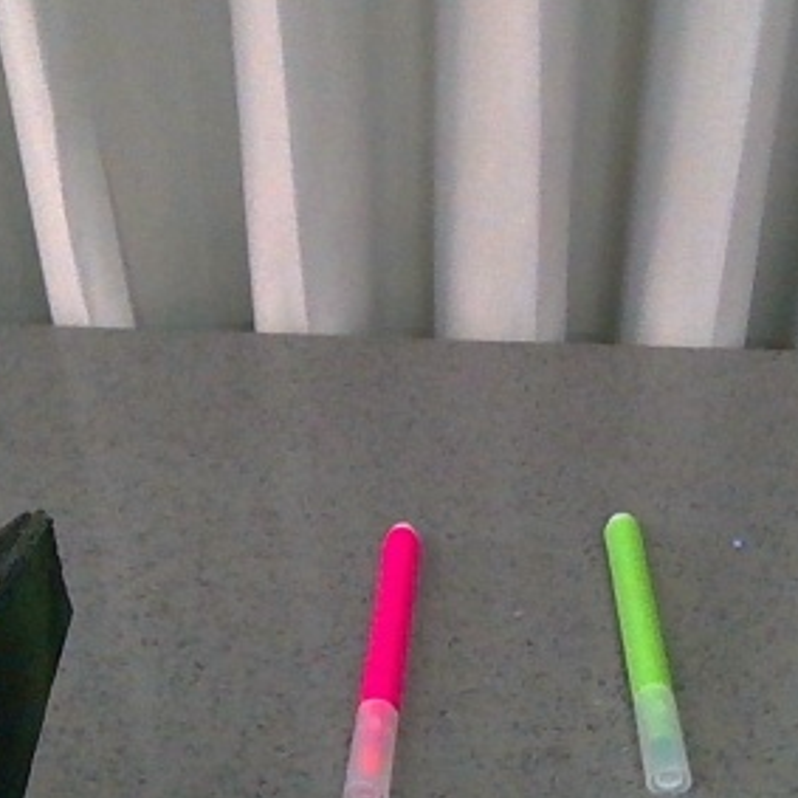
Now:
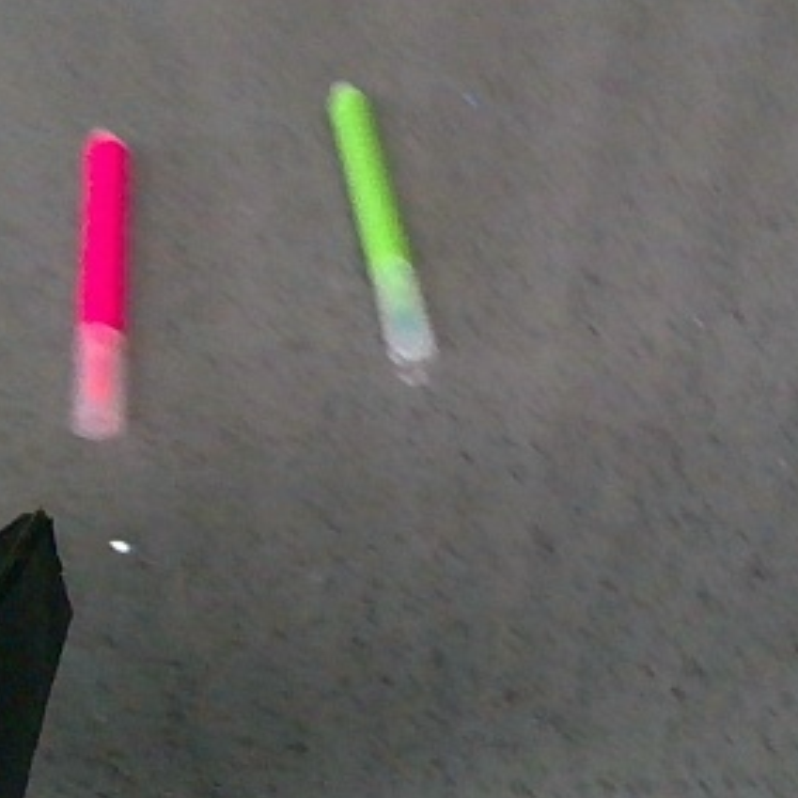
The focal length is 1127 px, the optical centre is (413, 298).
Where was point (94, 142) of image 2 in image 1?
[391, 528]
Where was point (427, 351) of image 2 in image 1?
[682, 784]
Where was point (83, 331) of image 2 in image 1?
[362, 703]
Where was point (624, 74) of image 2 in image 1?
out of view
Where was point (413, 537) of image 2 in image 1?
out of view
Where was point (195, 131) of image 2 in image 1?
[480, 533]
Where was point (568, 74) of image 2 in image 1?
out of view
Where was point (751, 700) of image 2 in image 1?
out of view
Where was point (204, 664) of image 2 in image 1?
out of view
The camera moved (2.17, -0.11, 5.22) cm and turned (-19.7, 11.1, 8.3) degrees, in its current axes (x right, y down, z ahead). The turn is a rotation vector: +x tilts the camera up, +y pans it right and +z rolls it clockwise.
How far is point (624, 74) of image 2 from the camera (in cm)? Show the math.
In image 1: out of view, so can't triangulate
Depth by eye ≈ 48.1 cm
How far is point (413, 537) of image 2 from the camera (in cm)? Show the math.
In image 1: out of view, so can't triangulate
Depth by eye ≈ 33.4 cm
